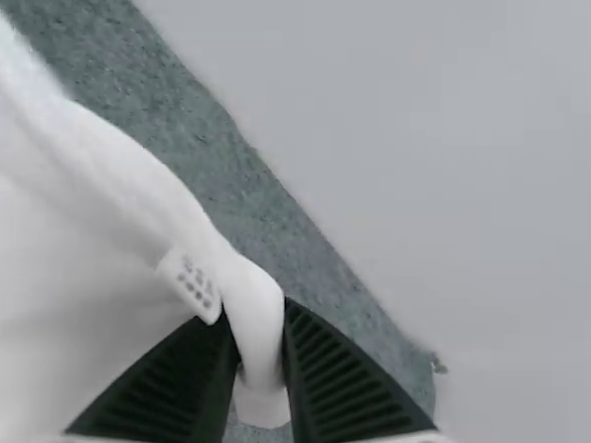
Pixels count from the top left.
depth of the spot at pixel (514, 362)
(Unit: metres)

0.493 metres

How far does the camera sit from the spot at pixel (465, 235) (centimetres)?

38.9 centimetres

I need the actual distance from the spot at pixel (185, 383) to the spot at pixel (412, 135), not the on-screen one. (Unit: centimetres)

28.0 centimetres

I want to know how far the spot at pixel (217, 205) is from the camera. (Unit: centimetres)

30.7 centimetres

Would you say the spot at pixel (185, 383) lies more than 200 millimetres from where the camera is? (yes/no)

No

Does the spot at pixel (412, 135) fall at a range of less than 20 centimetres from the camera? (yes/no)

No

